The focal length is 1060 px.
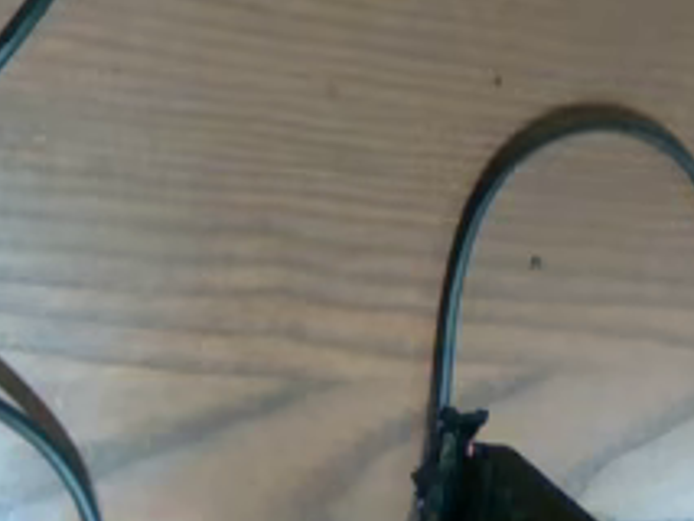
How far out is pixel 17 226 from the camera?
242mm

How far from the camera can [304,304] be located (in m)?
0.291

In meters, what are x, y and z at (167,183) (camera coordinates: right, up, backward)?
(-0.045, 0.019, -0.261)

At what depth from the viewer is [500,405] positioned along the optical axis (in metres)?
0.339

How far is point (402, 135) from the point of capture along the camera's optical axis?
296 millimetres

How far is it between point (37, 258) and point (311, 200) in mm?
76

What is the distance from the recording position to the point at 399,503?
0.326 metres

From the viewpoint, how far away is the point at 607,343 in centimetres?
35.9

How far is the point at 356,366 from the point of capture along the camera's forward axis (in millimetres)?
306

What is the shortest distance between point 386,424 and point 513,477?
0.226 metres

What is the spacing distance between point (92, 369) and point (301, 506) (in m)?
0.078

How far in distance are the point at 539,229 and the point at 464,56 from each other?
0.061 m

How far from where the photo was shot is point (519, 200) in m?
0.324

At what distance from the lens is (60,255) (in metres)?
0.250

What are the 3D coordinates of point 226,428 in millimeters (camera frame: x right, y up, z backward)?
(-33, -44, -287)

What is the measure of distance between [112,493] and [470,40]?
15.7cm

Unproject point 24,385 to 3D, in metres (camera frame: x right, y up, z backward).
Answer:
(-0.078, -0.030, -0.253)

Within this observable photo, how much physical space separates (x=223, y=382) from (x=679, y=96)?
0.579 ft
